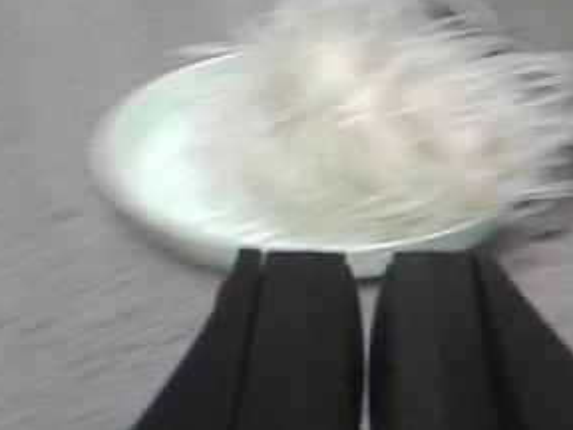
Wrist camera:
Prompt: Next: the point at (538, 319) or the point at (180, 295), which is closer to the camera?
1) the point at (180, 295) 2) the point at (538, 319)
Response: 2)

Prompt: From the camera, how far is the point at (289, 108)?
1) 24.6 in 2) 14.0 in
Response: 2)

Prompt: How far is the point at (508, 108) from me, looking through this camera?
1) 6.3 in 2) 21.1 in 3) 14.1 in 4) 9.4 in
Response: 3)

